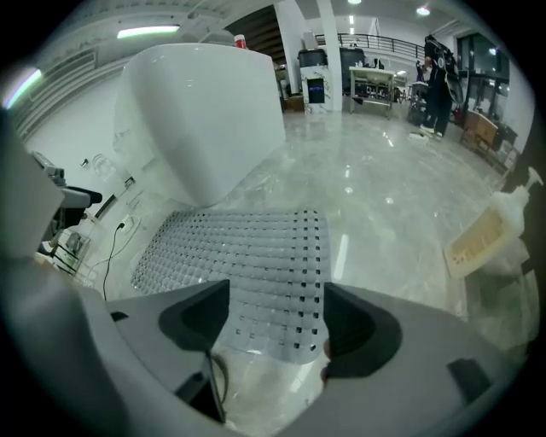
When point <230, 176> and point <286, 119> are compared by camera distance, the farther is point <286, 119>.
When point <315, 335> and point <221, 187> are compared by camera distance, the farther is point <221, 187>.
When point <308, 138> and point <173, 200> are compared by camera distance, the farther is point <308, 138>.
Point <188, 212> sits 19.3 inches from the camera.
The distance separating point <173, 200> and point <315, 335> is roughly 33.2 inches.
